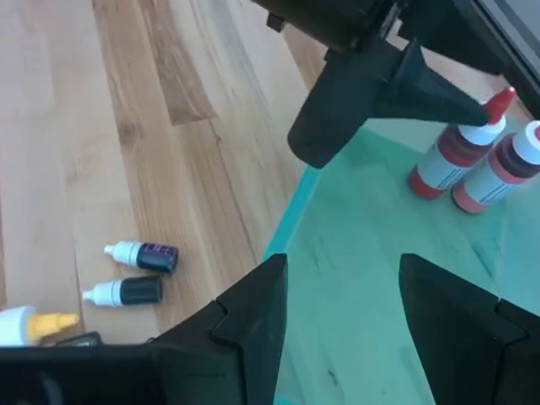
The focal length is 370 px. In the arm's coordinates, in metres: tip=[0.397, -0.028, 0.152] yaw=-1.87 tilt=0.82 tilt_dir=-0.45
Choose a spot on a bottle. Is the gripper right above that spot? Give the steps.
Bottle: pixel (516, 161)
Going straight down, the gripper lands at: (286, 330)
Gap right in the image ≈ 0.147 m
Gap up in the image ≈ 0.106 m
Image right, in the arm's axes = (cos(yaw), sin(yaw)) = (cos(-1.87), sin(-1.87)) = (-0.295, -0.956)
Image up, in the arm's axes = (-sin(yaw), cos(yaw)) = (0.956, -0.295)
Move = gap right * image right + gap up * image up = 0.147 * (-0.295, -0.956) + 0.106 * (0.956, -0.295) = (0.058, -0.172) m
Target = tip + move = (0.397, -0.028) + (0.058, -0.172) = (0.455, -0.200) m
Distance to move = sqrt(0.058^2 + (-0.172)^2) = 0.182 m
Lined up (within 0.02 m)? 0.182 >= 0.02, so no
